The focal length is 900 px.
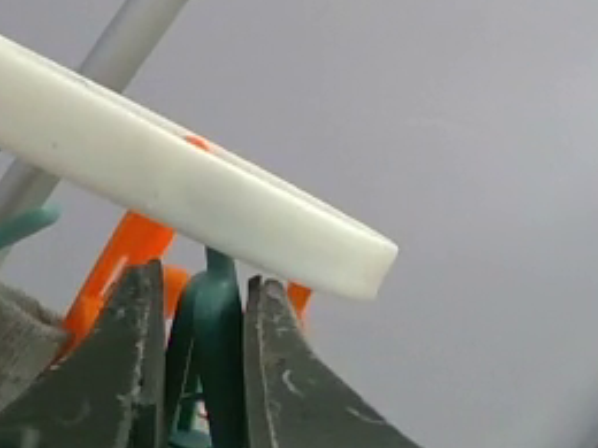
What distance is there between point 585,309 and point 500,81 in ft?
0.76

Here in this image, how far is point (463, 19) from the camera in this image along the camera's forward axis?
606 mm

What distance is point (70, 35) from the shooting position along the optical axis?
50.4 cm

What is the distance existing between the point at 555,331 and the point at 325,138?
0.29m

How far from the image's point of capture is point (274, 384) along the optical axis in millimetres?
96

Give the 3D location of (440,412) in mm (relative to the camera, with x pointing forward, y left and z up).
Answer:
(736, -112, -150)

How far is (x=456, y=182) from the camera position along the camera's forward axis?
0.66 m

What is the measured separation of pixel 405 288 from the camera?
674 millimetres

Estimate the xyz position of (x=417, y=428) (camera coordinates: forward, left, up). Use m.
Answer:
(0.732, -0.093, -0.162)

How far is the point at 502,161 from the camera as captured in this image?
2.184 ft

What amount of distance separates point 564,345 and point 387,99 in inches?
11.56

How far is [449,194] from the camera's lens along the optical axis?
0.66 meters

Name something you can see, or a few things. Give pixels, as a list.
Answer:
- teal peg (219, 361)

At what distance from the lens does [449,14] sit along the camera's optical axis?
1.969 feet
